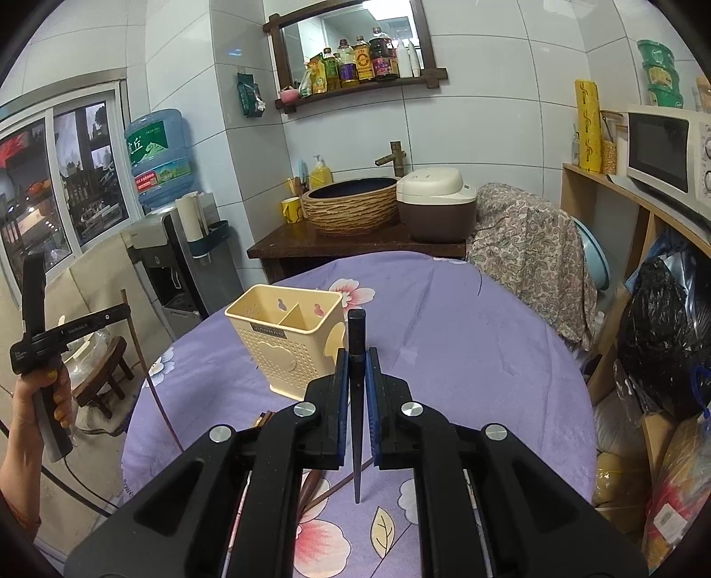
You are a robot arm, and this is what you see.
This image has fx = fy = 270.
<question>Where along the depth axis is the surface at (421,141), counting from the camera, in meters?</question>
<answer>1.03 m</answer>
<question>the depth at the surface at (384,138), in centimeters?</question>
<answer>106 cm</answer>
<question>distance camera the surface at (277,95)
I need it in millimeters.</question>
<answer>1057 mm</answer>
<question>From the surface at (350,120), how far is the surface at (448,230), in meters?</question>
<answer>0.73 m</answer>
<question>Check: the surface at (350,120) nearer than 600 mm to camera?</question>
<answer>no</answer>
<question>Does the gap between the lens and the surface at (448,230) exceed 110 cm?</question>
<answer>no</answer>
